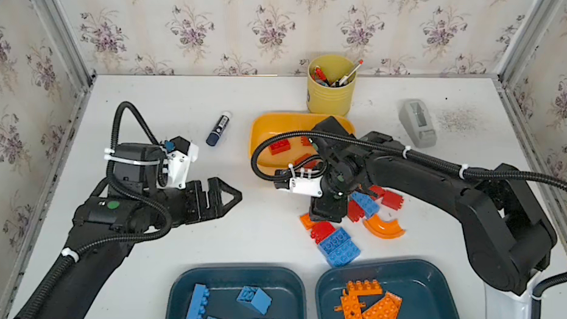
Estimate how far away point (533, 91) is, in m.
1.21
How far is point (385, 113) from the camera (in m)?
1.16
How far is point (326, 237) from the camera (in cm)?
90.6
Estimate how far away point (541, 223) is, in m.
0.54
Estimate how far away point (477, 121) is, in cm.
115.4
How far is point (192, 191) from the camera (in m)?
0.71
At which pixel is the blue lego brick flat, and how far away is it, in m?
(195, 310), 0.802 m
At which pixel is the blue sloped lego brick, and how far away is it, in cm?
(257, 299), 82.3 cm
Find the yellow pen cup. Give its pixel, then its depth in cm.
(332, 78), 110.1 cm
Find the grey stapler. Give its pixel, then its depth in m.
(413, 113), 1.117 m
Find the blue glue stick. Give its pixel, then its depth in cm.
(218, 127), 109.9 cm
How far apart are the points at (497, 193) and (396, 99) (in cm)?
64.8
